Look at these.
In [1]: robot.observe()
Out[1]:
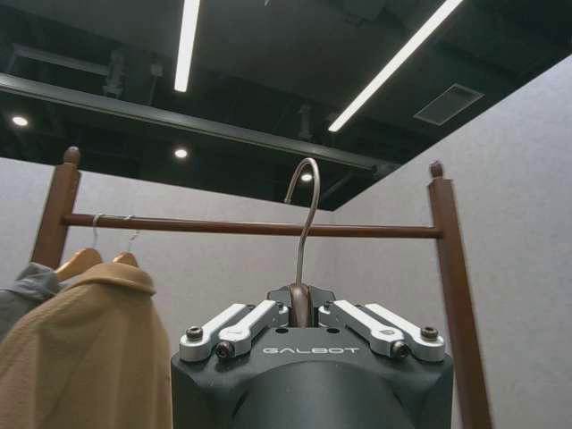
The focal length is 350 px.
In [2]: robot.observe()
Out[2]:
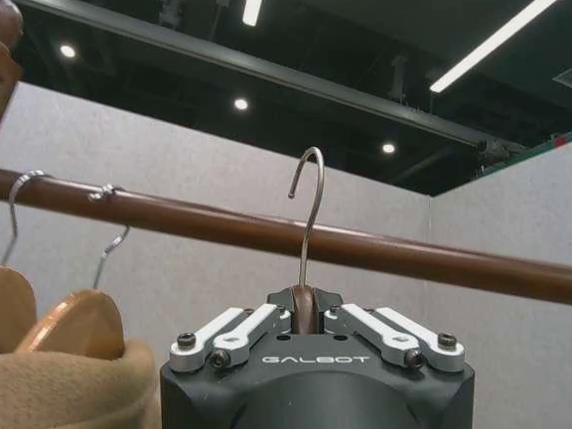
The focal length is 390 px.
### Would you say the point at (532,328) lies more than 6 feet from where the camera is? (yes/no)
no

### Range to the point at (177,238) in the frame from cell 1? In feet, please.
7.6 feet

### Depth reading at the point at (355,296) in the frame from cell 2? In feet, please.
6.0 feet

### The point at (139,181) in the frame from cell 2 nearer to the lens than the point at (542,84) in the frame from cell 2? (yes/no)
yes

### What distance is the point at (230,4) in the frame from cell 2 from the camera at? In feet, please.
11.7 feet

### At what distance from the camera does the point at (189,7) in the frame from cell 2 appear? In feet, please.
12.1 feet

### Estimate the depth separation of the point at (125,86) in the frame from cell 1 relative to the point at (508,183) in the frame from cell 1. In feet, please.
9.1 feet

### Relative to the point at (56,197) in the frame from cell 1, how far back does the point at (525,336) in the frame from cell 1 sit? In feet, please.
1.8 feet

